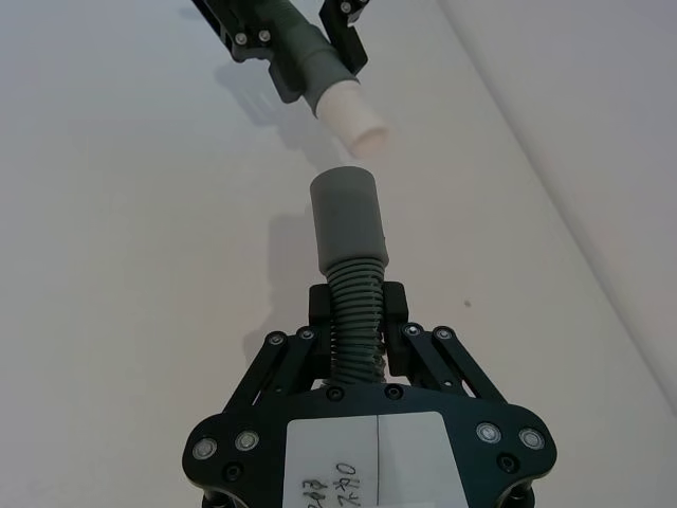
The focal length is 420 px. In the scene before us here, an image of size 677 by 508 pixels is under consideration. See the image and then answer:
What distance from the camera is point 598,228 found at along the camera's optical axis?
1.414 ft

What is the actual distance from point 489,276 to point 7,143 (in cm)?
35.2

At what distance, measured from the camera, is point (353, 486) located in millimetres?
100

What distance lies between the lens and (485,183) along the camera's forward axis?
14.95 inches

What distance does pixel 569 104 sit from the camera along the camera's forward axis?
440 millimetres

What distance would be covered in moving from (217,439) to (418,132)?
329 mm

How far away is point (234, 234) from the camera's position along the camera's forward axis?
0.281m

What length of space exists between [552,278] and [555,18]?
285mm

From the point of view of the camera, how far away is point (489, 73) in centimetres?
48.6

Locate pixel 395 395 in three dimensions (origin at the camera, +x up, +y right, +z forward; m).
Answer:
(-0.041, 0.016, 0.121)

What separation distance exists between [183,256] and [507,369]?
24.0 cm

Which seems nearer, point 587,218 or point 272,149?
point 272,149

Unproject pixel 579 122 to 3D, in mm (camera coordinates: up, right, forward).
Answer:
(139, 252, 435)

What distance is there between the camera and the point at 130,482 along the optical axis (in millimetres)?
207

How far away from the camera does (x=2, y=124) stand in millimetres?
268

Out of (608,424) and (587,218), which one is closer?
(608,424)

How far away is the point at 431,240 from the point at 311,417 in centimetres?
23.5

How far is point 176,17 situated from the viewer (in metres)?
0.344

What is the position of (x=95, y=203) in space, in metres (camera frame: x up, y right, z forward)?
(0.032, -0.157, 0.264)

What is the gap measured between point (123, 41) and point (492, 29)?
40.7 centimetres
